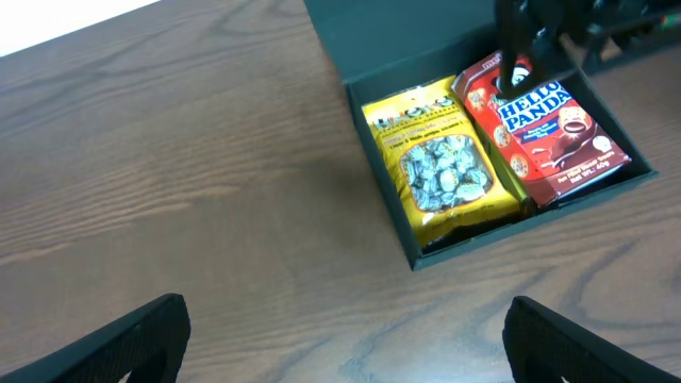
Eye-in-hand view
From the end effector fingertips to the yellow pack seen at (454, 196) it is 10.4 in.
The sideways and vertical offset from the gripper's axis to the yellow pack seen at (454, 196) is 4.2 in right and 3.1 in down.
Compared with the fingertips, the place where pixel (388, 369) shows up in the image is lower.
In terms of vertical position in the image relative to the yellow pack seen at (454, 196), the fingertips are further down.
